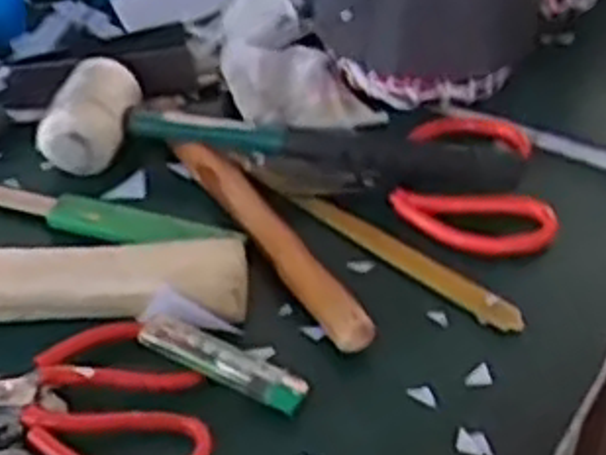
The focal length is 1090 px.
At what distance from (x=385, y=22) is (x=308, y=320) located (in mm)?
214

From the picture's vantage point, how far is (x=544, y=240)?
2.055ft

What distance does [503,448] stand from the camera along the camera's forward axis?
520 millimetres

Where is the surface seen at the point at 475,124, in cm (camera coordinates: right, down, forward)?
(10.7, -6.4, 68.8)

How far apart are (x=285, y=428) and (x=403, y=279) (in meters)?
0.126

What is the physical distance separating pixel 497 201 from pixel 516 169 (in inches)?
1.31

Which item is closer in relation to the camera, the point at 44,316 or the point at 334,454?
the point at 334,454

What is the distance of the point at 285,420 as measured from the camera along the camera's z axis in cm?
51.7

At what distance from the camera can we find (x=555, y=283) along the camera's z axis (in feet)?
1.976

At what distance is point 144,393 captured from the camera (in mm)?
523

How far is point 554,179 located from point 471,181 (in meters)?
0.054

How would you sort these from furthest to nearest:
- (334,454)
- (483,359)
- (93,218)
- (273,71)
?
(273,71) → (93,218) → (483,359) → (334,454)

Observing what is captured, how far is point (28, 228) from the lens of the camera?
61.9cm

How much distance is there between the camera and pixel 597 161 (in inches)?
26.93

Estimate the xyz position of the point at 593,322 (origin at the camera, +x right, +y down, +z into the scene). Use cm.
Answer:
(15.0, 4.9, 57.3)

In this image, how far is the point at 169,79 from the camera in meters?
0.706

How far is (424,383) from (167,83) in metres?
0.280

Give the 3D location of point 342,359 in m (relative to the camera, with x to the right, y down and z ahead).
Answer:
(0.020, 0.068, 0.563)

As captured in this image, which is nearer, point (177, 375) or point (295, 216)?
point (177, 375)

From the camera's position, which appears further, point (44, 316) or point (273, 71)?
point (273, 71)

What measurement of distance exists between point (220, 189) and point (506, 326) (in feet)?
0.592

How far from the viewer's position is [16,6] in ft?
2.506

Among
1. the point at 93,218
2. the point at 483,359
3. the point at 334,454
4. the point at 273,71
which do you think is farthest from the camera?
the point at 273,71
